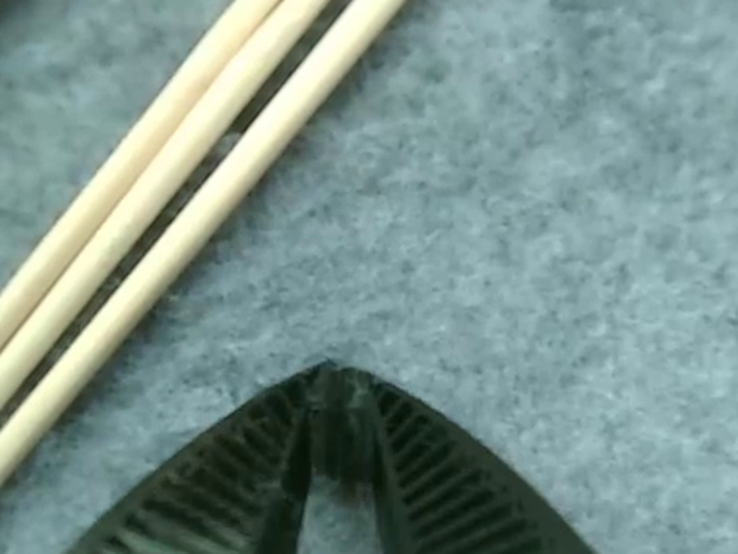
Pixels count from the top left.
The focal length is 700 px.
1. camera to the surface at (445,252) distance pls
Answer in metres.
I'd estimate 0.112 m.
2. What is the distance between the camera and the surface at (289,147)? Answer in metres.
Around 0.111 m.
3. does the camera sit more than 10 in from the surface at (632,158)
no
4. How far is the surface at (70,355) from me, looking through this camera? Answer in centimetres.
Roughly 11.4 cm.
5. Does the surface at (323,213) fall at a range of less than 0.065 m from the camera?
no
